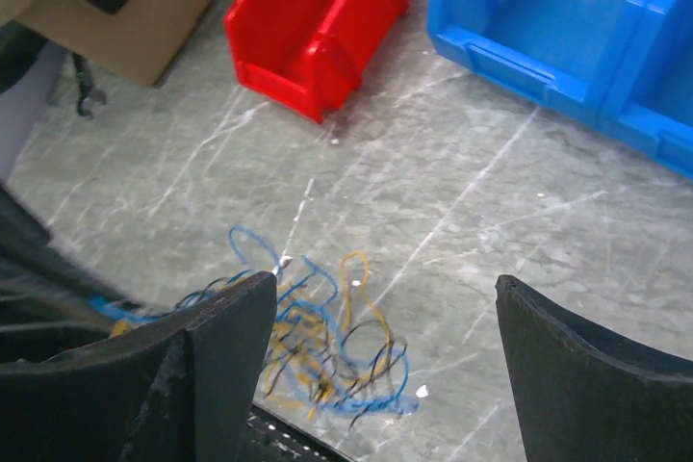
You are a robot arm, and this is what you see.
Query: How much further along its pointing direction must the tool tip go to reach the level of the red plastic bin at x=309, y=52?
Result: Around 25.3 centimeters.
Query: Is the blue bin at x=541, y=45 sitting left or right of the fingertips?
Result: Right.
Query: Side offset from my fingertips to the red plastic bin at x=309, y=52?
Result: Left: 7.1 centimeters.
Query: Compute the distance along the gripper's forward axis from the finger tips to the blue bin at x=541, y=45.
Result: Around 27.0 centimeters.
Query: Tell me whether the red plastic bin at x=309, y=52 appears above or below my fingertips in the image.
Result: Above.
